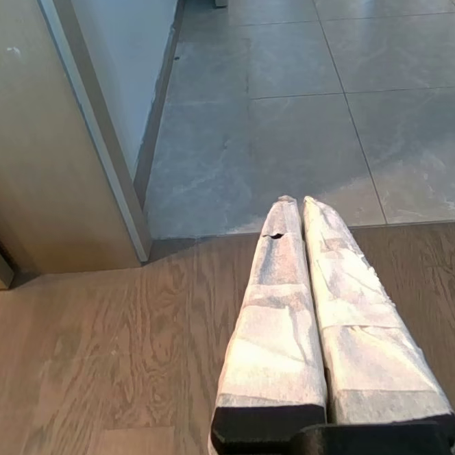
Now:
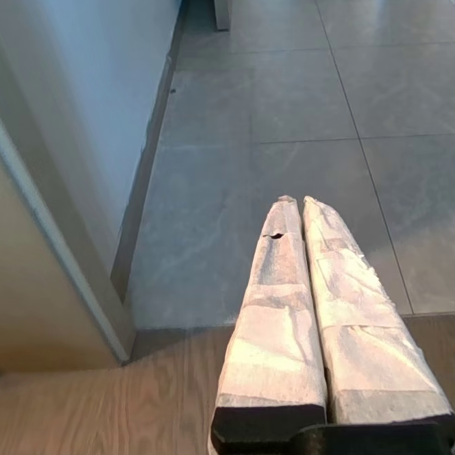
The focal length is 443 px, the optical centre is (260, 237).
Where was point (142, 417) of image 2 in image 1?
[160, 301]
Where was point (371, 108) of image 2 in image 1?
[355, 69]
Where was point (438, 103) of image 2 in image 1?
[415, 63]
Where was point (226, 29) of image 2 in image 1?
[224, 6]
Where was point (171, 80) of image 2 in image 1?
[175, 49]
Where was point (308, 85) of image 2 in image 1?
[298, 52]
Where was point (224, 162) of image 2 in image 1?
[224, 114]
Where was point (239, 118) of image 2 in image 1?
[237, 79]
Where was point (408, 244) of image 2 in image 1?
[384, 173]
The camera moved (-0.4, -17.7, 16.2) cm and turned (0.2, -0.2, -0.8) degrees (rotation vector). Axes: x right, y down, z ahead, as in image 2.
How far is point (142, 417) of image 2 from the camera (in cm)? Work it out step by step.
In image 1: (160, 301)
Lens distortion: small
Without the rotation = (160, 301) rotated by (-0.2, 0.2, 0.8) degrees = (161, 301)
Disparity in y = 301 - 417 = -116 px
Pixels from centre = 301 - 237 = 64 px
Depth = (focal length · move down - pixels from centre · move ahead) / disparity = (443 · (-17.7) - 64 · 16.2) / (-116) = (-7841.1 - 1036.8) / (-116) = -8877.9 / (-116) = 76.5 cm
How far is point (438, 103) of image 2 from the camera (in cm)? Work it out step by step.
In image 1: (415, 63)
Lens distortion: small
Without the rotation = (415, 63) rotated by (-0.2, 0.2, 0.8) degrees = (419, 67)
Disparity in y = 67 - 103 = -36 px
Pixels from centre = 67 - 237 = -170 px
Depth = (focal length · move down - pixels from centre · move ahead) / disparity = (443 · (-17.7) - (-170) · 16.2) / (-36) = (-7841.1 - (-2754)) / (-36) = -5087.1 / (-36) = 141.3 cm
